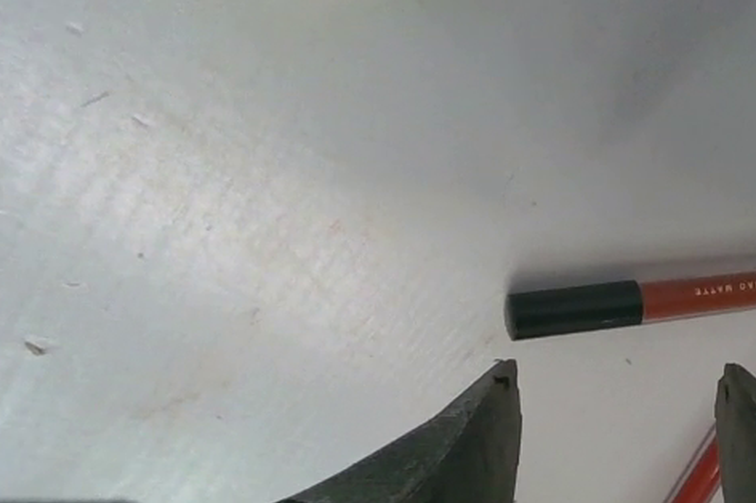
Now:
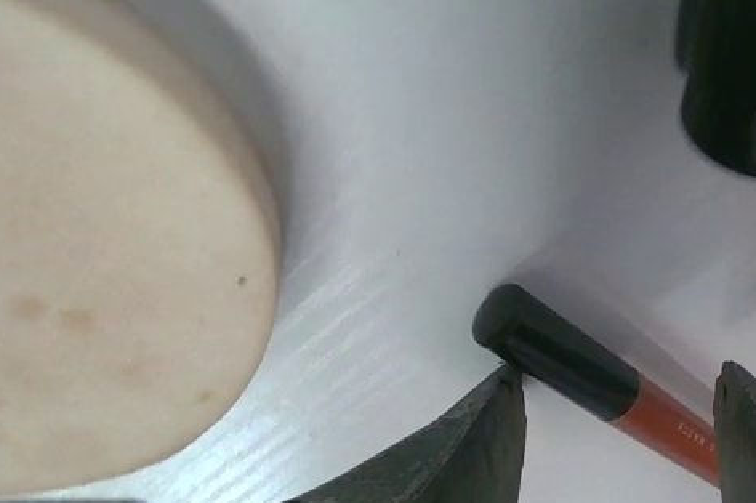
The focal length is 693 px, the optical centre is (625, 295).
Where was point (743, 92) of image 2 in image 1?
out of view
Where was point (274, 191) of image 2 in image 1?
out of view
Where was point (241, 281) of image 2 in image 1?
out of view
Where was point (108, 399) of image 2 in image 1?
out of view
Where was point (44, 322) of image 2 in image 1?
out of view
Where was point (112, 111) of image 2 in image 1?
out of view
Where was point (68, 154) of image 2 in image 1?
out of view
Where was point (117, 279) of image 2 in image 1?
out of view
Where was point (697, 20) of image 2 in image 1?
out of view
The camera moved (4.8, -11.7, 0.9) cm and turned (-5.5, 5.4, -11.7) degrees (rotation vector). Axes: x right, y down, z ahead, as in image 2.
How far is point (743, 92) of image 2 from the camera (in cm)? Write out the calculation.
Same point in image 1: out of view, so can't triangulate
Estimated depth ≈ 9.6 cm
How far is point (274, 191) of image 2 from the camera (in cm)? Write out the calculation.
Same point in image 1: out of view, so can't triangulate
Estimated depth ≈ 10.7 cm
